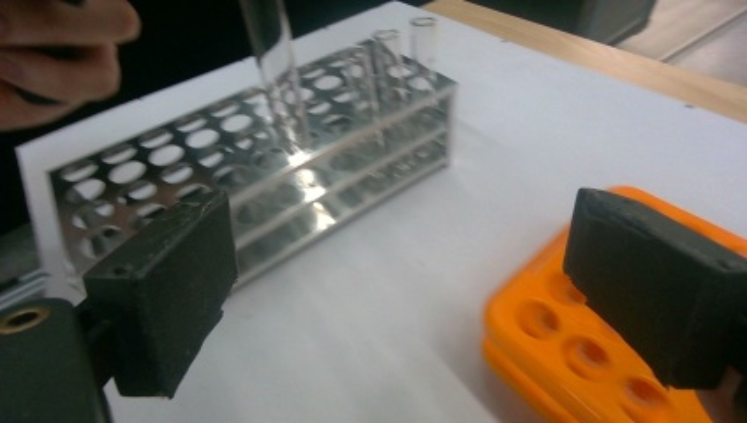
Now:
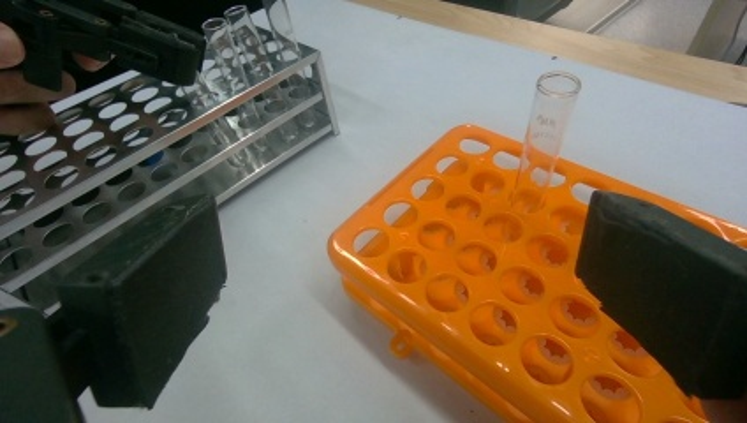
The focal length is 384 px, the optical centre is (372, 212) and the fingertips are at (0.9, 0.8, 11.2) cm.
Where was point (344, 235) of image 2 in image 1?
[505, 305]
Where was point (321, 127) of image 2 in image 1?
[435, 159]
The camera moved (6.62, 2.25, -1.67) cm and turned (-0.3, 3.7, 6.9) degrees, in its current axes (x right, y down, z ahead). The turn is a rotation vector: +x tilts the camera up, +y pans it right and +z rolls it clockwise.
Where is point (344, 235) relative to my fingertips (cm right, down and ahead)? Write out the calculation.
Same point in image 1: (505, 305)
Lens distortion: small
Without the rotation = (505, 305) rotated by (0.3, -3.7, -6.9) degrees = (487, 286)
Shift in x = 487 - 344 = 143 px
Pixels from centre = 487 - 372 = 115 px
Depth = (focal length * move right - pixels from centre * move ahead) / shift = (384 * 6.62 - 115 * (-1.67)) / 143 = (2542.08 - (-192.05)) / 143 = 2734.13 / 143 = 19.1 cm
Right of the camera = (x - centre x) * depth / focal length = (344 - 372) * 19.1 / 384 = -1.4 cm
Down from the camera = (y - centre y) * depth / focal length = (235 - 212) * 19.1 / 384 = 1.1 cm
From the fingertips = (right, down, depth) - fingertips = (-1.4, 1.1, 19.1) - (0.9, 0.8, 11.2) = (-2.3, 0.3, 7.9) cm
Would the fingertips close on that exact spot? no
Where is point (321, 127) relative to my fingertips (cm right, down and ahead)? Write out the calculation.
Same point in image 1: (435, 159)
Lens distortion: small
Without the rotation = (435, 159) rotated by (0.3, -3.7, -6.9) degrees = (403, 152)
Shift in x = 403 - 321 = 82 px
Pixels from centre = 403 - 372 = 31 px
Depth = (focal length * move right - pixels from centre * move ahead) / shift = (384 * 6.62 - 31 * (-1.67)) / 82 = (2542.08 - (-51.77)) / 82 = 2593.85 / 82 = 31.6 cm
Right of the camera = (x - centre x) * depth / focal length = (321 - 372) * 31.6 / 384 = -4.2 cm
Down from the camera = (y - centre y) * depth / focal length = (127 - 212) * 31.6 / 384 = -7.0 cm
From the fingertips = (right, down, depth) - fingertips = (-4.2, -7.0, 31.6) - (0.9, 0.8, 11.2) = (-5.1, -7.8, 20.4) cm
Would the fingertips close on that exact spot? no
